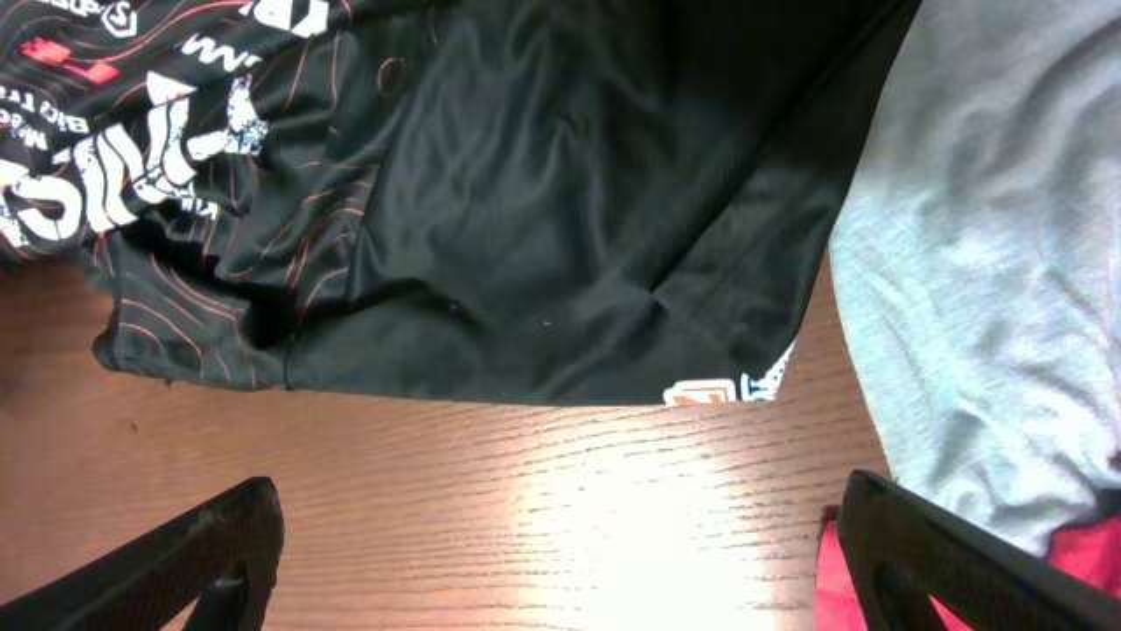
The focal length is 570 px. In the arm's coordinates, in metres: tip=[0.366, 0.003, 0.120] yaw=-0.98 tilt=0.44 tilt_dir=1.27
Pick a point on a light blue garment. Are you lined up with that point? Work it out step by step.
Light blue garment: at (974, 244)
Where the gripper would land: (651, 374)
Offset right in the picture ≈ 0.104 m
Offset up in the picture ≈ 0.049 m
Picture right, in the arm's axes = (cos(yaw), sin(yaw)) = (cos(-0.98), sin(-0.98)) = (0.557, -0.830)
Picture up, in the arm's axes = (-sin(yaw), cos(yaw)) = (0.830, 0.557)
Move = offset right * picture right + offset up * picture up = 0.104 * (0.557, -0.830) + 0.049 * (0.830, 0.557) = (0.099, -0.059) m
Target = tip + move = (0.366, 0.003) + (0.099, -0.059) = (0.465, -0.056) m
Length of the move = sqrt(0.099^2 + (-0.059)^2) = 0.115 m
Lined up (within 0.02 m)? 0.115 >= 0.02, so no
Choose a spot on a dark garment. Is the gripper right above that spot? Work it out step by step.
Dark garment: at (484, 200)
Where the gripper would land: (651, 374)
Offset right in the picture ≈ -0.069 m
Offset up in the picture ≈ 0.066 m
Picture right, in the arm's axes = (cos(yaw), sin(yaw)) = (cos(-0.98), sin(-0.98)) = (0.557, -0.830)
Picture up, in the arm's axes = (-sin(yaw), cos(yaw)) = (0.830, 0.557)
Move = offset right * picture right + offset up * picture up = -0.069 * (0.557, -0.830) + 0.066 * (0.830, 0.557) = (0.016, 0.094) m
Target = tip + move = (0.366, 0.003) + (0.016, 0.094) = (0.382, 0.097) m
Length of the move = sqrt(0.016^2 + 0.094^2) = 0.095 m
Lined up (within 0.02 m)? 0.095 >= 0.02, so no
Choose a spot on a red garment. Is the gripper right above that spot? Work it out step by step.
Red garment: at (1083, 554)
Where the gripper would land: (651, 374)
Offset right in the picture ≈ 0.135 m
Offset up in the picture ≈ -0.048 m
Picture right, in the arm's axes = (cos(yaw), sin(yaw)) = (cos(-0.98), sin(-0.98)) = (0.557, -0.830)
Picture up, in the arm's axes = (-sin(yaw), cos(yaw)) = (0.830, 0.557)
Move = offset right * picture right + offset up * picture up = 0.135 * (0.557, -0.830) + (-0.048) * (0.830, 0.557) = (0.035, -0.139) m
Target = tip + move = (0.366, 0.003) + (0.035, -0.139) = (0.401, -0.136) m
Length of the move = sqrt(0.035^2 + (-0.139)^2) = 0.143 m
Lined up (within 0.02 m)? 0.143 >= 0.02, so no
